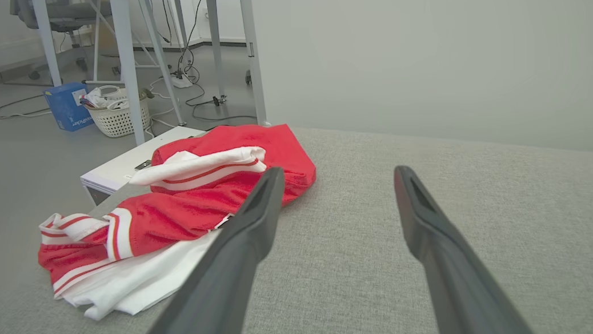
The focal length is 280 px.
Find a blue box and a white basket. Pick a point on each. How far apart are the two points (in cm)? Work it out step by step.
Blue box: at (72, 115), depth ≈ 127.9 cm
White basket: at (112, 119), depth ≈ 119.2 cm
Difference across the image ≈ 27.6 cm
Depth difference = 127.9 - 119.2 = 8.7 cm
Distance = √(difference across the image² + depth difference²) = √(27.6² + 8.7²) = 28.9 cm
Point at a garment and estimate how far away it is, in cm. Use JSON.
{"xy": [201, 177], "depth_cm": 28.4}
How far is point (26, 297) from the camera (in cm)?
22.9
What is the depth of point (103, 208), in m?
0.334
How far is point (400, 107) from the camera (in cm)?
66.9
